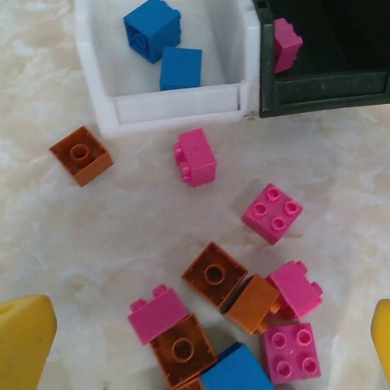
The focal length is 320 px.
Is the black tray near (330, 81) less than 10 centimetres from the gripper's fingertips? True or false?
false
